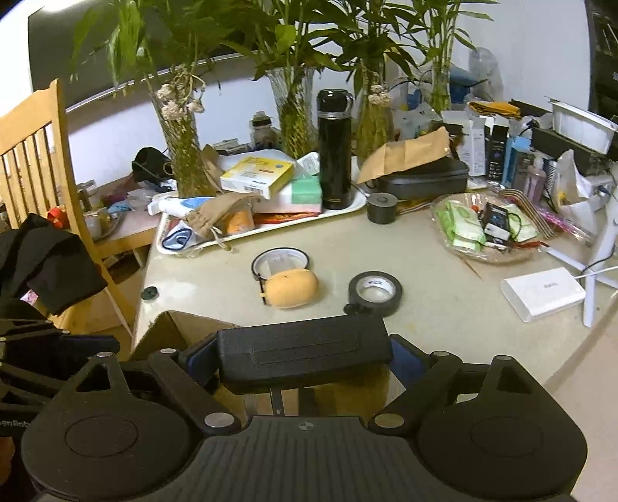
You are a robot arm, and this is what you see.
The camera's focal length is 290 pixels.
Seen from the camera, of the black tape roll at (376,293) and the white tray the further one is the white tray.
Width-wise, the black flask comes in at 61 millimeters.
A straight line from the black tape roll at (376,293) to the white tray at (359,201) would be 260 millimeters long.
